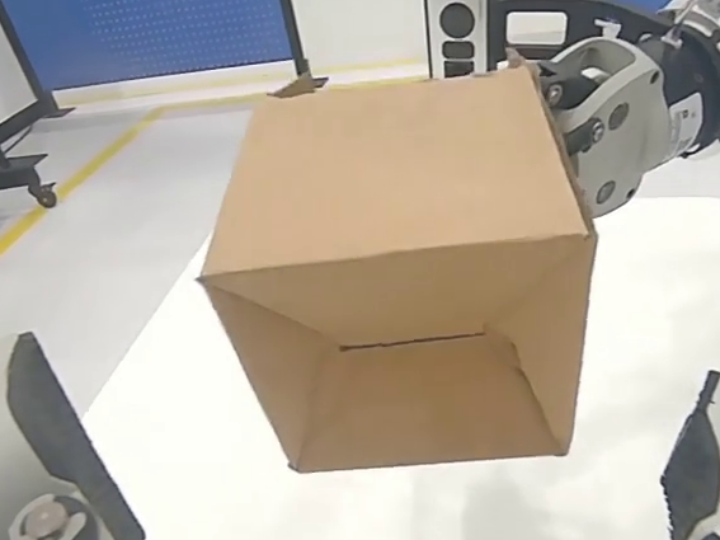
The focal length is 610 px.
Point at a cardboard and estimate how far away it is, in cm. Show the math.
Location: (398, 268)
Opposite edges: (204, 284), (594, 257)
Size in pixels = √((594 − 204)² + (284 − 257)²) = 391 px
Actual size ≈ 8.2 cm
Depth = focal length × actual size ÷ size in pixels = 610 × 8.2 ÷ 391 = 12.8 cm
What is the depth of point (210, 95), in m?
3.154
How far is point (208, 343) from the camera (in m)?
0.555
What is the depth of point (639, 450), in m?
0.416
